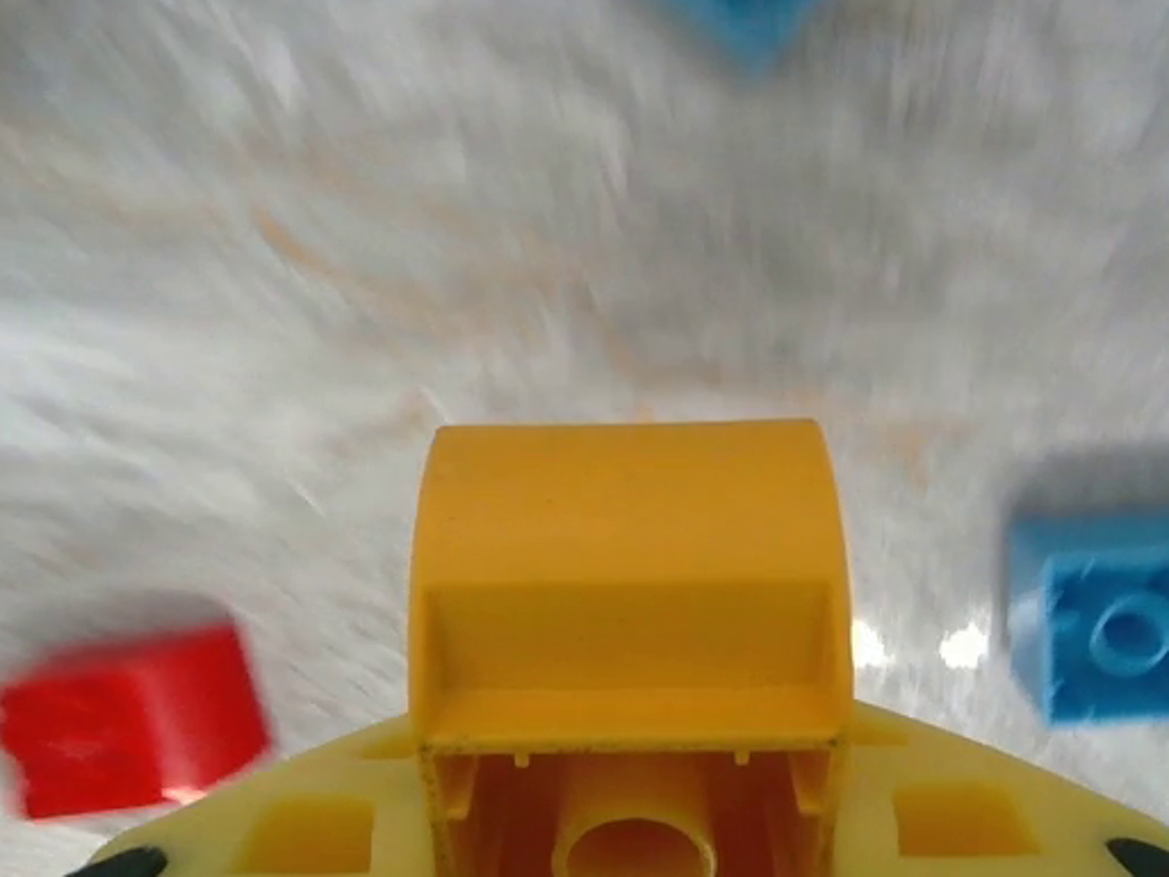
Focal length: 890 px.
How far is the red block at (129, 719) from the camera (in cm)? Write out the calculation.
True size ~ 3.4 cm
Edges: (117, 643), (144, 804)
Apparent size = sqrt((144 - 117)**2 + (804 - 643)**2) = 163 px
Distance = focal length * true size / apparent size = 890 * 3.4 / 163 = 18.6 cm
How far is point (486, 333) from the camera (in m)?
0.175
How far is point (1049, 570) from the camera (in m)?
0.150
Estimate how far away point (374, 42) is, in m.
0.166
